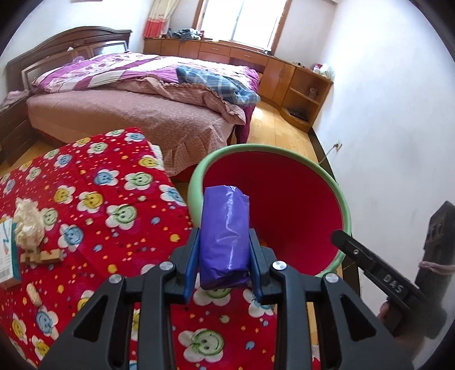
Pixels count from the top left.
The width of the purple packet is 29 mm.
